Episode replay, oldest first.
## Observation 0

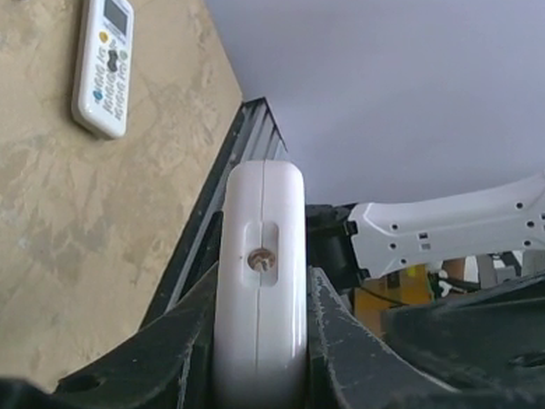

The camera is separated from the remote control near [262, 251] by 10.5 centimetres.
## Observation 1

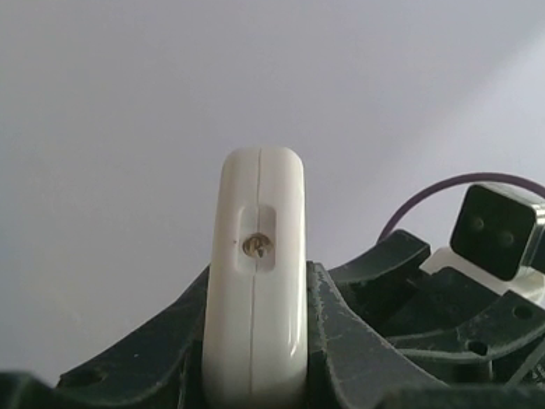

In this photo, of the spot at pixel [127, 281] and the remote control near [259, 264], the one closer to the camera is the remote control near [259, 264].
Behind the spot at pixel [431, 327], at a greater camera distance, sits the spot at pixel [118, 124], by 53.1 centimetres.
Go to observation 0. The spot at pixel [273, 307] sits 9.9 centimetres from the camera.
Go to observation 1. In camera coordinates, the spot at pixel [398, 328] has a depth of 25.4 centimetres.
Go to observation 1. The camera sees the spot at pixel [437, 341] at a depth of 21.0 centimetres.
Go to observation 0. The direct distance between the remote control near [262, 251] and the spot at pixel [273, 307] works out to 1.2 centimetres.
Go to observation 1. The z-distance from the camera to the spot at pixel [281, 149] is 11.0 centimetres.
